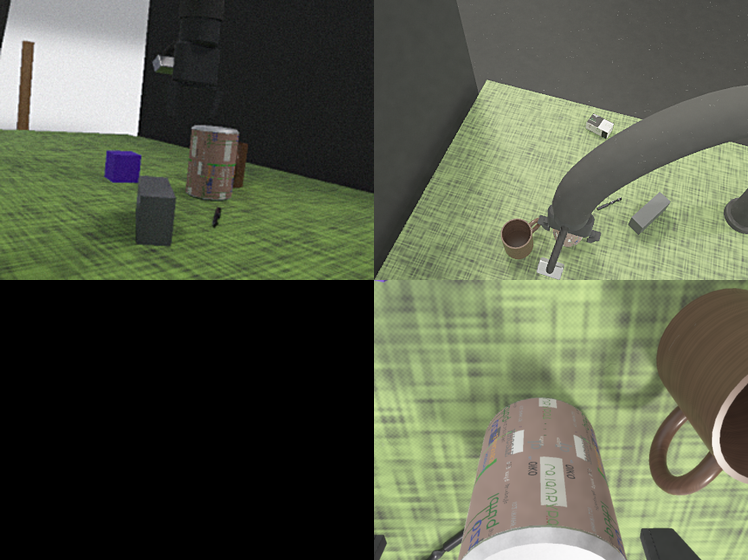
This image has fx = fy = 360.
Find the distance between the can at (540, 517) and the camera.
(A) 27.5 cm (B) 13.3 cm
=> (B) 13.3 cm
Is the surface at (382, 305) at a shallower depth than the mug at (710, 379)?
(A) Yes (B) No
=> (B) No
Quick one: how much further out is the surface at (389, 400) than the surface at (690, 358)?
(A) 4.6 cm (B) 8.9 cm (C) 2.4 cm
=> (A) 4.6 cm
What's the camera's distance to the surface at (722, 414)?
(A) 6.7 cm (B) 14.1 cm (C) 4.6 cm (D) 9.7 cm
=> (B) 14.1 cm
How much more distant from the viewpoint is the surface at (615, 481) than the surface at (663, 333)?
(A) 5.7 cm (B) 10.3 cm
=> (A) 5.7 cm
